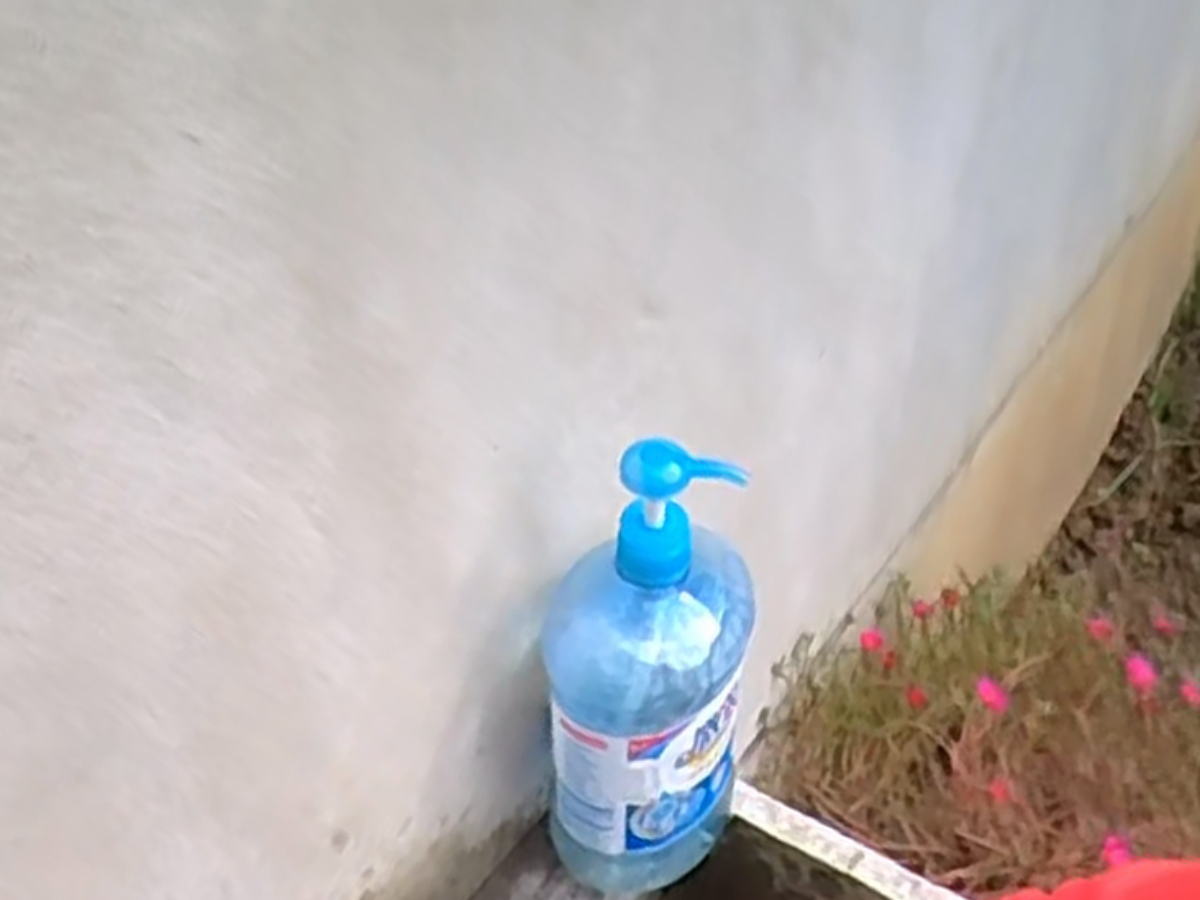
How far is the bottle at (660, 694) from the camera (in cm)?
65.7
